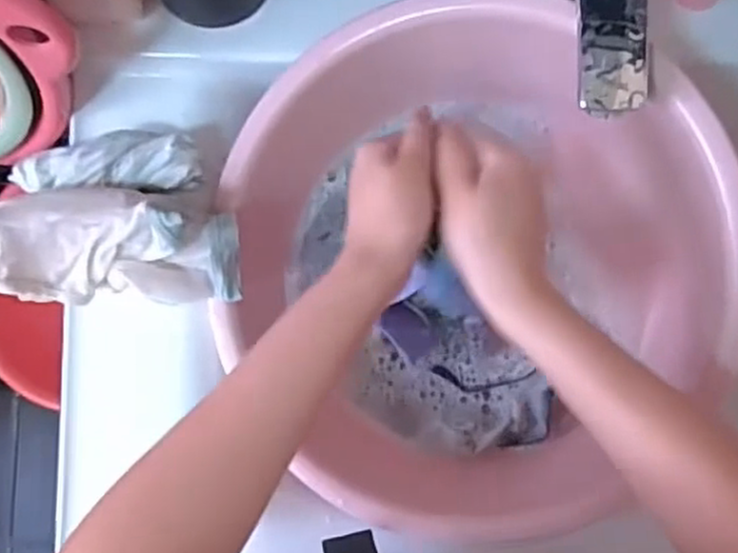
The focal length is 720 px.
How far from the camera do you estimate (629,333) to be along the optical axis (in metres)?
0.551

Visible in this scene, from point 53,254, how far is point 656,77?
0.385 m

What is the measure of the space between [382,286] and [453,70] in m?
0.241

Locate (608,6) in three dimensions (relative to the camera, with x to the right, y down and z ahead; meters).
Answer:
(0.135, -0.153, 0.400)

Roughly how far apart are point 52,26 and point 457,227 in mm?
262

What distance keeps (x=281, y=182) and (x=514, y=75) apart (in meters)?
0.198

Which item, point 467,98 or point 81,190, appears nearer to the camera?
point 81,190

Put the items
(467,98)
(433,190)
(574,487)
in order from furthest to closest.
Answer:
(467,98), (574,487), (433,190)

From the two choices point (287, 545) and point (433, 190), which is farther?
point (287, 545)

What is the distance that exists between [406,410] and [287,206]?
17.9 centimetres

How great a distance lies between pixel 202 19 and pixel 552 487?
40.5cm

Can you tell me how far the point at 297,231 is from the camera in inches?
22.16

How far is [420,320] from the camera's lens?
53.3 cm

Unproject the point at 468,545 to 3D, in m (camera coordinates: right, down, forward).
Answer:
(0.062, 0.167, 0.443)

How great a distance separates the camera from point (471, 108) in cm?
56.6

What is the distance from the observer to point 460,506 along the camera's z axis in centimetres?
47.6

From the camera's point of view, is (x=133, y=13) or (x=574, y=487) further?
(x=133, y=13)

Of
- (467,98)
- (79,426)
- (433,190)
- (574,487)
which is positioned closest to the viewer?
(433,190)

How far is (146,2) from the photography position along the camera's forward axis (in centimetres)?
51.6

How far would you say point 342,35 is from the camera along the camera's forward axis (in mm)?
503

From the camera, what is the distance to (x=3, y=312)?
1029 mm

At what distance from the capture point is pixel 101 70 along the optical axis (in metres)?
0.536

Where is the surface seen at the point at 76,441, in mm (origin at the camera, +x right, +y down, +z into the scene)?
(-195, 111, 508)
